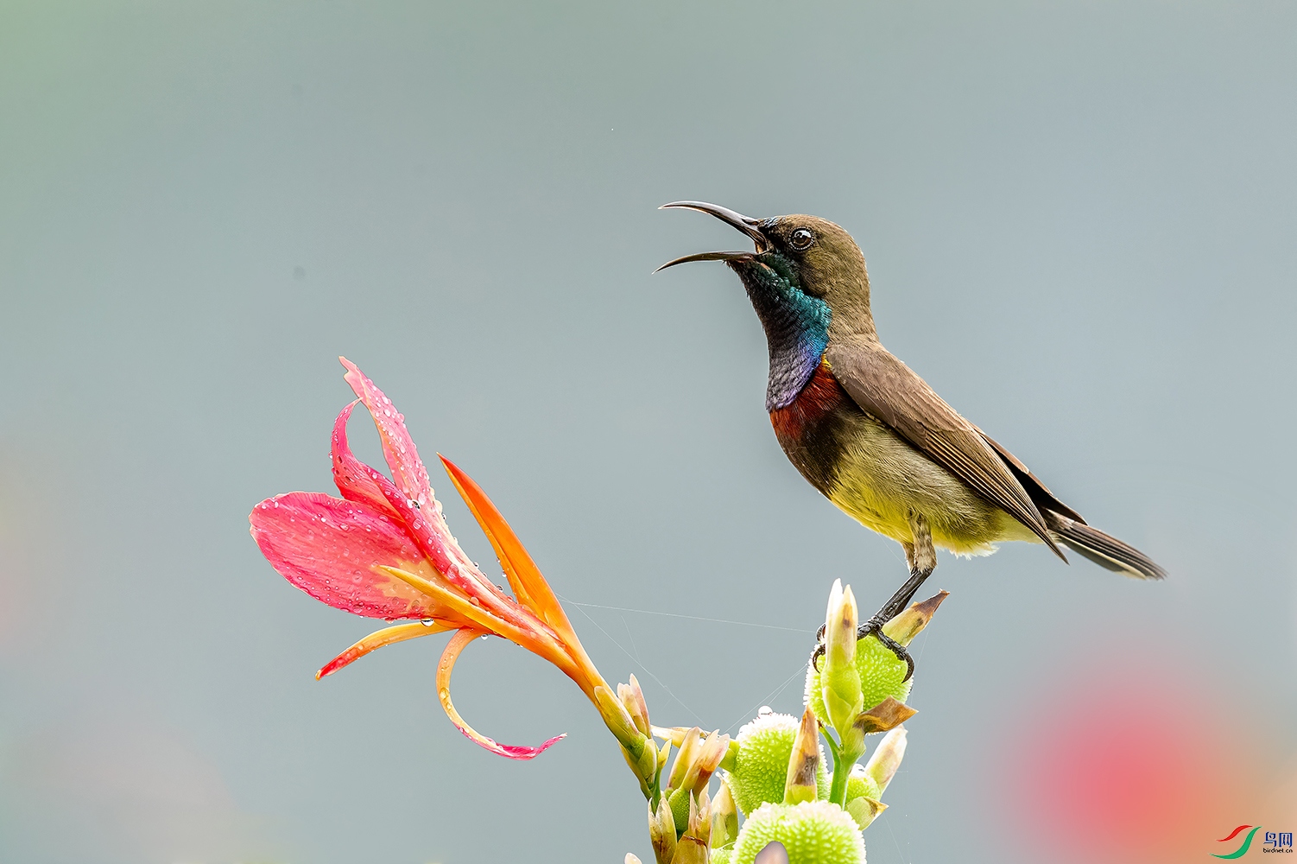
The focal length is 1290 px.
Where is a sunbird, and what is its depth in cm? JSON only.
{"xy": [885, 419], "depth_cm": 26.2}
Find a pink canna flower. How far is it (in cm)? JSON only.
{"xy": [416, 564], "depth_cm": 21.5}
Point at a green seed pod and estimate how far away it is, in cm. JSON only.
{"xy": [870, 679], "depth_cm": 21.7}
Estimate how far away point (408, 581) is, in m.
0.208
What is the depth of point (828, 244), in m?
0.271
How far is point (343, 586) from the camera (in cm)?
20.9
